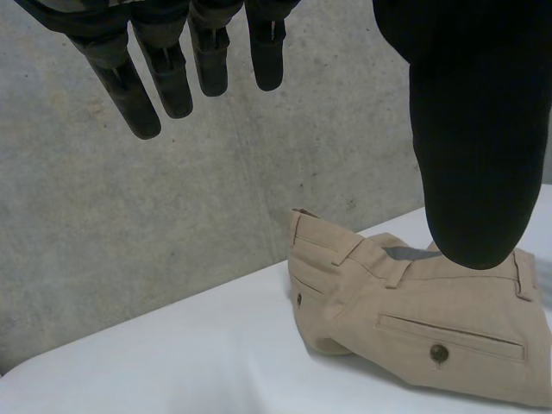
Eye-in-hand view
Kindly provide the distance between pixel column 3, row 153 and pixel column 228, row 299. Answer in millimeters.
around 476 mm
Locate the shorts and estimate the distance from the camera (millimeters).
column 414, row 319, 361 mm
